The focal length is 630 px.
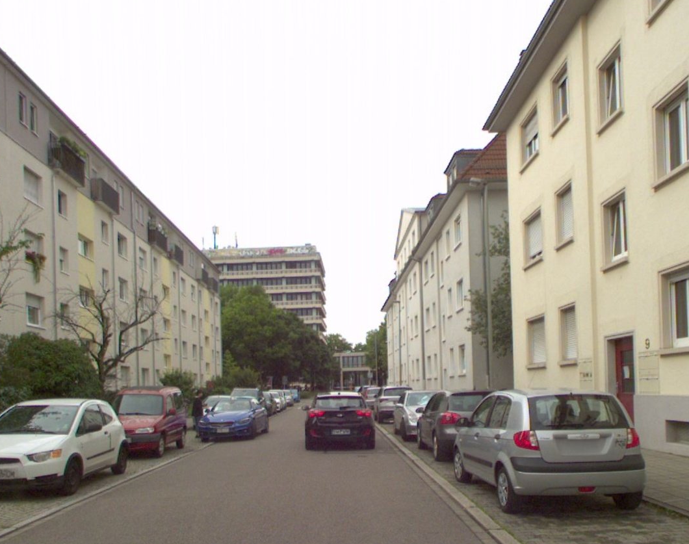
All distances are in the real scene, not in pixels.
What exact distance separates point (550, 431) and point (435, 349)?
31.5 meters

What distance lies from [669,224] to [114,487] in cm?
1084

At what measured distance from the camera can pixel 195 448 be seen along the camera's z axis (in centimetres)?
1780

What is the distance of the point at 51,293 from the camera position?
97.8 ft

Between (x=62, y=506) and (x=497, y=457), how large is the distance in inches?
241

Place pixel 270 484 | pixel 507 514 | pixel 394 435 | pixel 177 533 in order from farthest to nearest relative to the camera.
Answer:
pixel 394 435, pixel 270 484, pixel 507 514, pixel 177 533

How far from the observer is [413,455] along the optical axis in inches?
534

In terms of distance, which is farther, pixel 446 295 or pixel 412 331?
pixel 412 331

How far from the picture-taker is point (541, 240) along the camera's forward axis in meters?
18.9

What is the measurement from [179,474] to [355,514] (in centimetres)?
572

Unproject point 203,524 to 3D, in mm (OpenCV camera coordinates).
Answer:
(-1639, 2885, 6928)

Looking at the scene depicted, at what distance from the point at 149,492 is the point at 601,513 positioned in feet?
21.8

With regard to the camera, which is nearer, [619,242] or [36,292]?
[619,242]

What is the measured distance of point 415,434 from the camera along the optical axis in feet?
56.0

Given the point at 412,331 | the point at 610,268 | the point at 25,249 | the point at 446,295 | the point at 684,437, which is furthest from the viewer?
the point at 412,331

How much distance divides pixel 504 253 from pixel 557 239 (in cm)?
867

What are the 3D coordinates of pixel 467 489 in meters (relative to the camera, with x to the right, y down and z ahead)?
(1.78, 3.11, 8.75)

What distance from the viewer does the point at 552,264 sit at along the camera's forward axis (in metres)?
17.8

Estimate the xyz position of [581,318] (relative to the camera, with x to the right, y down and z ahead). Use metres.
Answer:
(5.80, 1.18, 15.54)

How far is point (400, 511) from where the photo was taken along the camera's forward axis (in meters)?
7.32

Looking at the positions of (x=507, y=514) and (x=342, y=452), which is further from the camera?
(x=342, y=452)

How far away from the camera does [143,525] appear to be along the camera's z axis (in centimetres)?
693

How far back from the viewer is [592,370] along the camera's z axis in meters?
14.8
